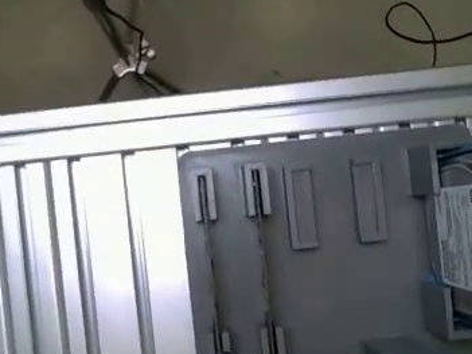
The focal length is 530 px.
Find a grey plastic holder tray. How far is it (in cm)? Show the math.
Pixel: (343, 222)
Opposite edges: (194, 316), (443, 290)
Apparent size = sqrt((443 - 194)^2 + (316 - 290)^2) = 250 px
Real size: about 16.4 cm
Depth = focal length * real size / apparent size = 530 * 16.4 / 250 = 34.8 cm
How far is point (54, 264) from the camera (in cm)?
38.1
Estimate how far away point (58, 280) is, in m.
0.382
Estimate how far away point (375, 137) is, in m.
0.365
